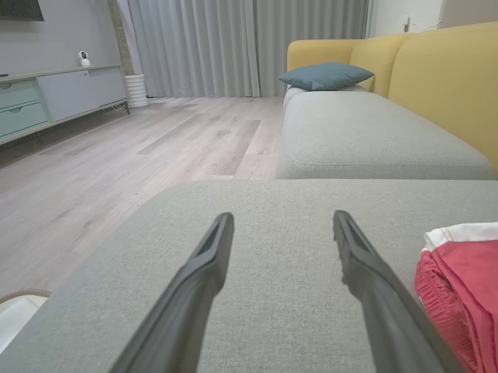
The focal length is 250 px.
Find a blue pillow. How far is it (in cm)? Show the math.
Position in the image: (331, 75)
Endpoints: (280, 76), (371, 76)
Apparent size = 371 - 280 = 91 px
Physical size: about 63.4 cm
Depth = focal length * physical size / apparent size = 250 * 63.4 / 91 = 174.2 cm
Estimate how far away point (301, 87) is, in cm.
172.2
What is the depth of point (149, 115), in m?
2.636
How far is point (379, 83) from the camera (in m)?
1.623
